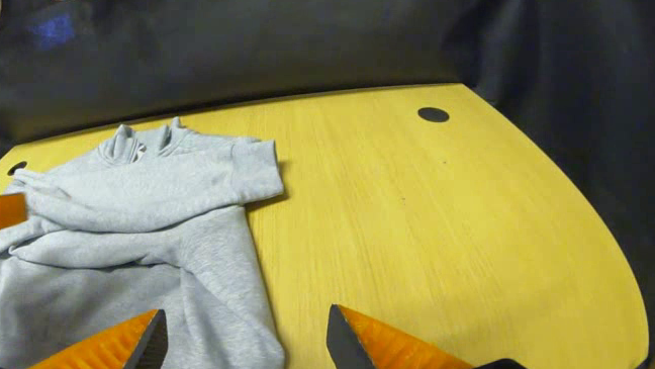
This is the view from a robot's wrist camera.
When you look at this picture and think about how far things are from the camera, which would you say is nearer, the spot at 321,179 or the table at 455,211? Tell me briefly.
Answer: Closer: the table at 455,211
how far between the spot at 321,179 and the table at 455,211
Use inches. Answer in a sentence.
Answer: They're about 6.5 inches apart.
Pick the nearer of the spot at 91,201 and the spot at 432,363. Tell me briefly.
Answer: The spot at 432,363, it seems.
Length of the straight line joining the spot at 303,52 and the spot at 91,201 in inches? Tell me briefly.
Answer: Roughly 17.7 inches in a straight line.
What's the depth of the spot at 298,133 in this frame in inches? Answer in a sentence.
Answer: It's about 19.1 inches away.
ok so the spot at 303,52 and the spot at 148,153, which one is further away from the camera in this shot
Tell me briefly.
Answer: Probably the spot at 303,52.
So how far away from us is the spot at 99,10 in this picture in inches? Tell me briefly.
Answer: Looks like 15.4 inches.
